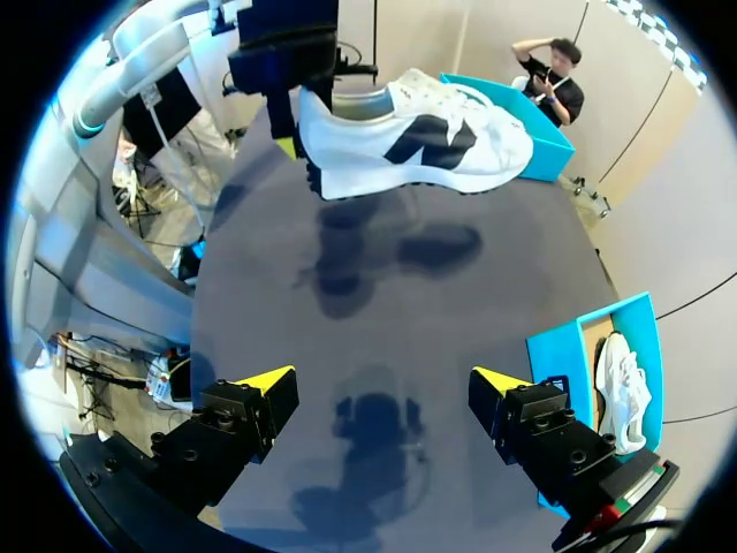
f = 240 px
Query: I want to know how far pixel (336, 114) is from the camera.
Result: 198 mm
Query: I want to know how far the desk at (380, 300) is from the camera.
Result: 408 mm
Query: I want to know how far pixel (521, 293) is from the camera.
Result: 421 mm
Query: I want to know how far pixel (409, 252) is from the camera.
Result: 444 mm
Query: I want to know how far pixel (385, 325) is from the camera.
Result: 392 mm
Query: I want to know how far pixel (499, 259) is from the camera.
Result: 445 mm
